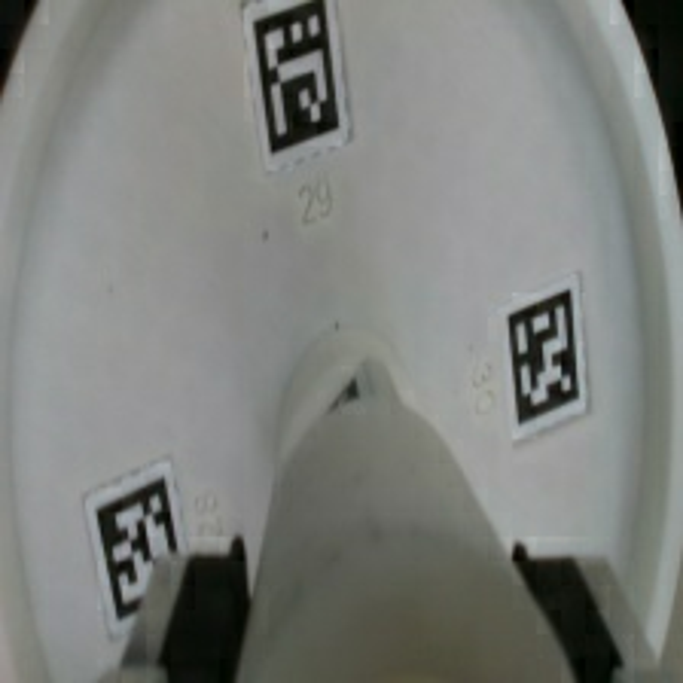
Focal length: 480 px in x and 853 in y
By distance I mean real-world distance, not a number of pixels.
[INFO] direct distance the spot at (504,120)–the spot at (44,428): 5.5 in
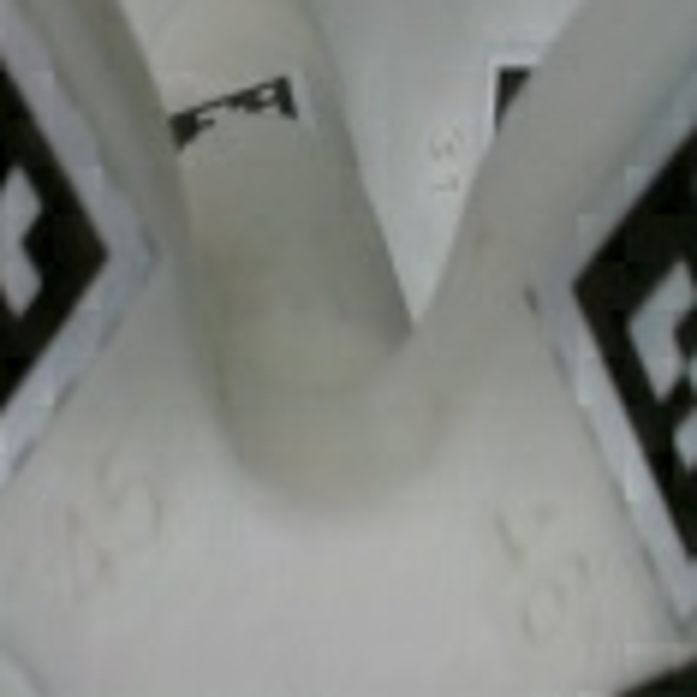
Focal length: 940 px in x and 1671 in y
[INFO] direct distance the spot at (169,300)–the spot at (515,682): 1.4 in
